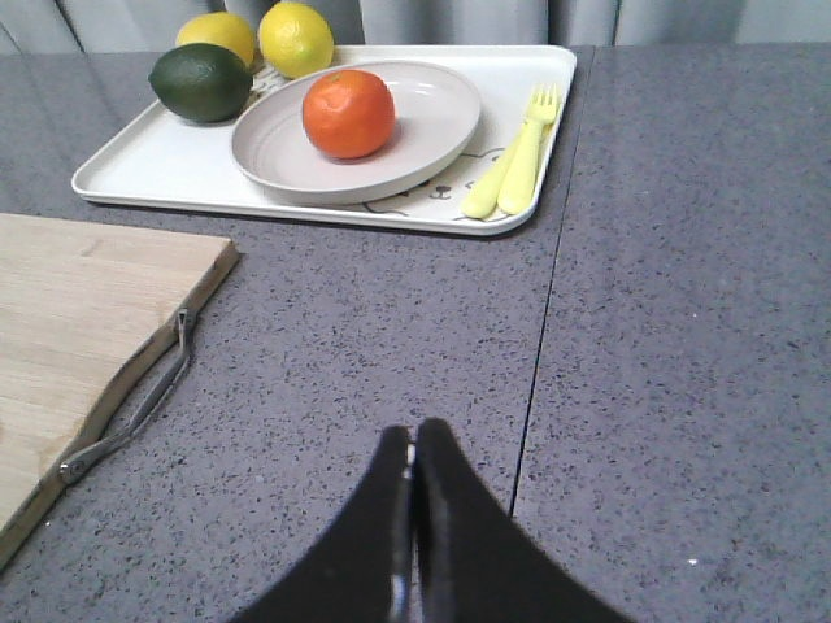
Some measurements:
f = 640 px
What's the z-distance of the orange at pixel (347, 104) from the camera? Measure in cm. The range from the camera to the orange at pixel (347, 104) is 46.5 centimetres.
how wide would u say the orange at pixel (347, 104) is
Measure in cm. In reality, the orange at pixel (347, 104) is 6.8 centimetres wide.
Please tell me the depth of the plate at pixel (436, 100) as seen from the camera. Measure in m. Relative to the camera, the plate at pixel (436, 100) sits at a depth of 0.561 metres.
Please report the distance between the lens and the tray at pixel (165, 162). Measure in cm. The camera sees the tray at pixel (165, 162) at a depth of 54.8 centimetres.
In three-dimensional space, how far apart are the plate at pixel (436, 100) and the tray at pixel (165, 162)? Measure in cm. The plate at pixel (436, 100) and the tray at pixel (165, 162) are 23.9 centimetres apart.
